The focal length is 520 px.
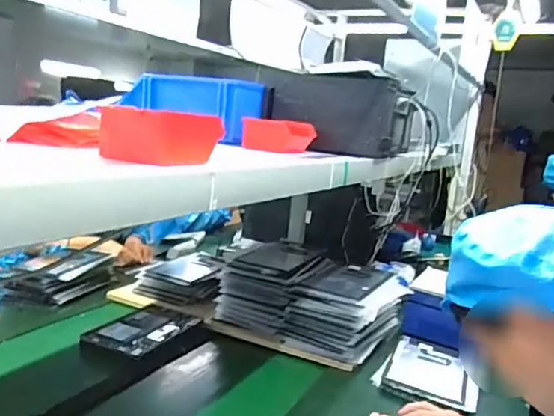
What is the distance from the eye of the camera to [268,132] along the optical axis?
1131 mm

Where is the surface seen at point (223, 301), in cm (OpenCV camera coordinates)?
(-13.5, 23.4, 130.4)

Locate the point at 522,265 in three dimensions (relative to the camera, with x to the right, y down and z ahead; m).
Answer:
(0.273, 0.064, 0.585)

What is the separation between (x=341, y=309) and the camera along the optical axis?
1188 mm

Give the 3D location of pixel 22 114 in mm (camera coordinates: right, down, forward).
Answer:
(-393, -144, 795)

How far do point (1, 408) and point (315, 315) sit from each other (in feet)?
2.23

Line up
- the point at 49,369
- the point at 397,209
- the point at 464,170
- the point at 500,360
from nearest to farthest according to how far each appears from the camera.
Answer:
the point at 500,360, the point at 49,369, the point at 397,209, the point at 464,170

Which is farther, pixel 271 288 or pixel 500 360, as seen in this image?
pixel 271 288

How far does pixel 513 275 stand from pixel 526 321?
6.2 cm

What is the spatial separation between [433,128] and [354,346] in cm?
65.3

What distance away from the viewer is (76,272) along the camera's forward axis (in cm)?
144.2

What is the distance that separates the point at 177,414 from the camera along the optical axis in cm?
105.4

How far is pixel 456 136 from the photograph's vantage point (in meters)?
2.61

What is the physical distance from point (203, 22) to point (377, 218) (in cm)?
90.0

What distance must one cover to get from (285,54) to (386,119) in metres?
1.14

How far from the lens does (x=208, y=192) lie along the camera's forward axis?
2.047 ft

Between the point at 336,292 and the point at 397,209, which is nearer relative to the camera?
the point at 336,292

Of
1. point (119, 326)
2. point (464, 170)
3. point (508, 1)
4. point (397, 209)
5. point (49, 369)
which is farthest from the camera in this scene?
point (464, 170)

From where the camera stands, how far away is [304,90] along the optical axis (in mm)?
1292

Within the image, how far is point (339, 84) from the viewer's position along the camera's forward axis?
1246 millimetres

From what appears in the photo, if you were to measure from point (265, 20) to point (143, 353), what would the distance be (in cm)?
156.7

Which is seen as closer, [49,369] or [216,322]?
[49,369]

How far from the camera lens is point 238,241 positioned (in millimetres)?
2045
